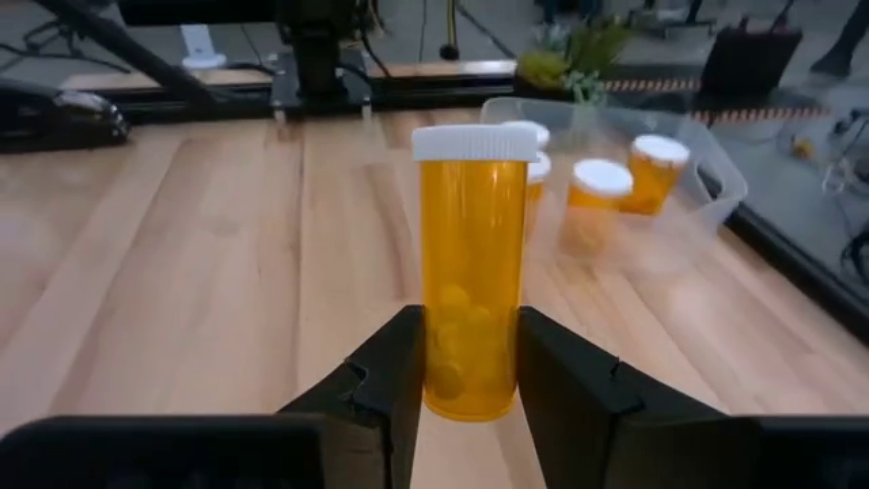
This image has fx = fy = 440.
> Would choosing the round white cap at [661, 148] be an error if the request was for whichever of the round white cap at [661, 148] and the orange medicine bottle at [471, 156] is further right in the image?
No.
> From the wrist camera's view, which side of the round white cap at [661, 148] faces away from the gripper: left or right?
Right.
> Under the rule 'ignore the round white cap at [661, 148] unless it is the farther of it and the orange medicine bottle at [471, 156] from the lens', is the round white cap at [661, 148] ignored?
No.
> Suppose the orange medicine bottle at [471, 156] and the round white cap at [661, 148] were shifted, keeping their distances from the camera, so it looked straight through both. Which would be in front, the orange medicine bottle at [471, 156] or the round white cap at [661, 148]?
The orange medicine bottle.
